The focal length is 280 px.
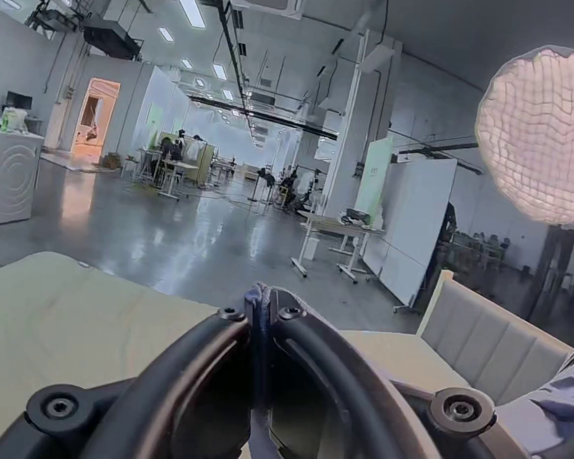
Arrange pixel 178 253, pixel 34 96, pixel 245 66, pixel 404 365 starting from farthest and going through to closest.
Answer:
pixel 245 66, pixel 34 96, pixel 178 253, pixel 404 365

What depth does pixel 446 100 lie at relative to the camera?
6.75m

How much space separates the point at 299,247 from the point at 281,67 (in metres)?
5.70

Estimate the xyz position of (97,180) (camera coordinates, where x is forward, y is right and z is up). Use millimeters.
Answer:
(4679, -3778, 829)

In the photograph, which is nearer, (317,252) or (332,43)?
(317,252)

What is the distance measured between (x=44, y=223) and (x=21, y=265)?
1.93 m

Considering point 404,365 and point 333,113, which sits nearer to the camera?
point 404,365

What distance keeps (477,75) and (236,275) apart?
775.2cm

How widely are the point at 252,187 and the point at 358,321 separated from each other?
5670 millimetres

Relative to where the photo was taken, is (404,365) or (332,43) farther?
(332,43)

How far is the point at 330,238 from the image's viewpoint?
6.25 metres

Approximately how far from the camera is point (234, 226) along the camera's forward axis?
4918 millimetres

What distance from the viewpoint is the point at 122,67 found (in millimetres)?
5616

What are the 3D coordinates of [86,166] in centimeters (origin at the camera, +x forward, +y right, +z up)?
(519.2, -457.9, 124.5)

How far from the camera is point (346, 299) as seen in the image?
3089 mm

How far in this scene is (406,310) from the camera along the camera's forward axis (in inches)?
122.10

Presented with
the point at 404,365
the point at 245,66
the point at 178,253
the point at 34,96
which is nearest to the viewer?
the point at 404,365

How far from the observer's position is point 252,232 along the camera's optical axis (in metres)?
4.89

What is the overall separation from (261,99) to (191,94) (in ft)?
6.80

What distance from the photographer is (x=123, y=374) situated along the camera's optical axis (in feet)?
2.12

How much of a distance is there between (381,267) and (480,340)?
2994 millimetres

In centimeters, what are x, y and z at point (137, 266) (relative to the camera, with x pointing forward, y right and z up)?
(230.4, -133.1, -38.5)

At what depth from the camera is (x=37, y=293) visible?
741 millimetres
